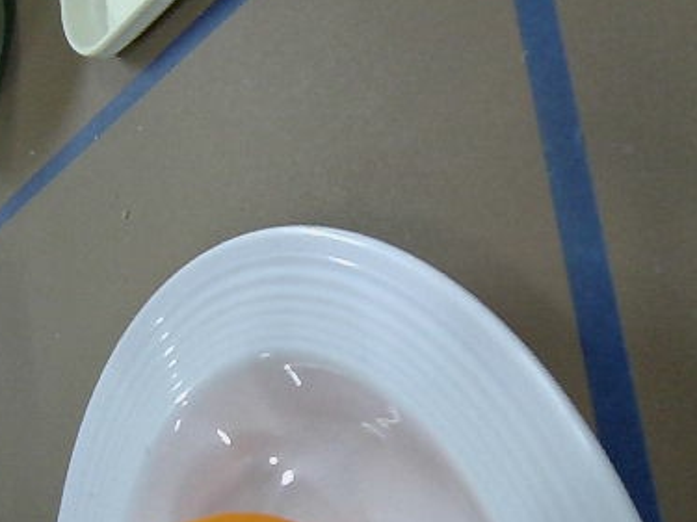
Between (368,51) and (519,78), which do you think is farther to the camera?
(368,51)

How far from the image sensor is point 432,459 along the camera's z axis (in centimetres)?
17.6

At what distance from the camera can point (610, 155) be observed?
0.588 feet

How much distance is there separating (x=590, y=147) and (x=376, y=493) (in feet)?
0.30

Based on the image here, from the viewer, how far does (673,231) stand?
0.17m

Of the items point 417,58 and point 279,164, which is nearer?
point 417,58

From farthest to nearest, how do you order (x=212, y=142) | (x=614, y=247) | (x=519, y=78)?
(x=212, y=142) → (x=519, y=78) → (x=614, y=247)

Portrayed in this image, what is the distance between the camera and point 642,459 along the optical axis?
0.16m

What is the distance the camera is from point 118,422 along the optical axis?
0.26m

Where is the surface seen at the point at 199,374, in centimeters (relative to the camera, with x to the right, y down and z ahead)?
(-4.0, 3.1, 23.0)

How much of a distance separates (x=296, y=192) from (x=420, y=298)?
0.327 ft

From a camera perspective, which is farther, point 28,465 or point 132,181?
point 28,465

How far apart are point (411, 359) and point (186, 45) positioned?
18.7 centimetres

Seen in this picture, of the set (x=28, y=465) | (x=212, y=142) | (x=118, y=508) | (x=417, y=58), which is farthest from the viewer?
(x=28, y=465)

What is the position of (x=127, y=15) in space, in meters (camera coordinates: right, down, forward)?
(-0.079, -0.088, 0.317)

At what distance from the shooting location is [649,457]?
0.535ft

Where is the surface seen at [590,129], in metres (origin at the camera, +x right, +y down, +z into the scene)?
(0.051, -0.028, 0.183)

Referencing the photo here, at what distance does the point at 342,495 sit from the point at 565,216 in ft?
0.28

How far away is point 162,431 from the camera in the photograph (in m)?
0.24

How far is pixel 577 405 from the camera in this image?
177mm

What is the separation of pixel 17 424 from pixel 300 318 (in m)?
0.25

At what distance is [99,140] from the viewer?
0.36 metres

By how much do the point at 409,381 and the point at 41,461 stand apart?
256 mm
